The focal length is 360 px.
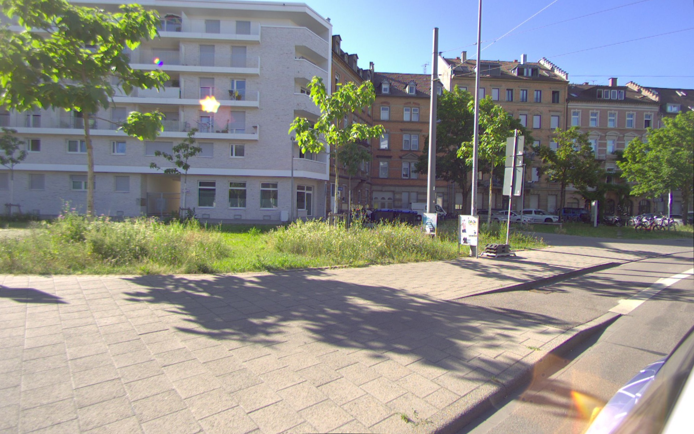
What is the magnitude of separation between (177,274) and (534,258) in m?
9.95

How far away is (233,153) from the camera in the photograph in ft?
104

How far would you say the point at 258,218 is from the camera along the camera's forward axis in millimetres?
32077

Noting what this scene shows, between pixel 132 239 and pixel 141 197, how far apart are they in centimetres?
2722

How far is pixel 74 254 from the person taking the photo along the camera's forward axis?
7.07 meters

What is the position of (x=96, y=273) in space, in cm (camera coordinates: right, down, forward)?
(-437, 104, 637)

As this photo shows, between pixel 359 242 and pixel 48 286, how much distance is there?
22.0ft

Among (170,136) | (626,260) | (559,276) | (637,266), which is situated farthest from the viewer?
(170,136)

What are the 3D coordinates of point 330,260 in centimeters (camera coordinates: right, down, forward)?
(-27, 107, 842)

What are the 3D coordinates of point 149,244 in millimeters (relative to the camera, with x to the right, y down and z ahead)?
(-4457, 707, 8295)

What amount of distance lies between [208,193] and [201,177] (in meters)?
1.51

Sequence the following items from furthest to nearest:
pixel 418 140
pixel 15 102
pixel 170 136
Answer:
pixel 418 140, pixel 170 136, pixel 15 102

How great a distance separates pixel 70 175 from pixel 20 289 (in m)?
33.3

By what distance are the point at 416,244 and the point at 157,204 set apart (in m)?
29.6

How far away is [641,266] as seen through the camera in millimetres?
10751

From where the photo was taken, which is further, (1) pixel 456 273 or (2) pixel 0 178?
(2) pixel 0 178

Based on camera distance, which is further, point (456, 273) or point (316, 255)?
point (316, 255)

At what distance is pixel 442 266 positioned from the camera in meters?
8.74

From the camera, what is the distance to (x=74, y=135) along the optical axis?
3114 cm

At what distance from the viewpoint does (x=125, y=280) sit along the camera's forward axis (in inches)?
234

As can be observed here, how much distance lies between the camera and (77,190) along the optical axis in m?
31.7

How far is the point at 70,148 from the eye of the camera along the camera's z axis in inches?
1241

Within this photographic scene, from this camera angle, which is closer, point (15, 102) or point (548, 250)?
point (15, 102)
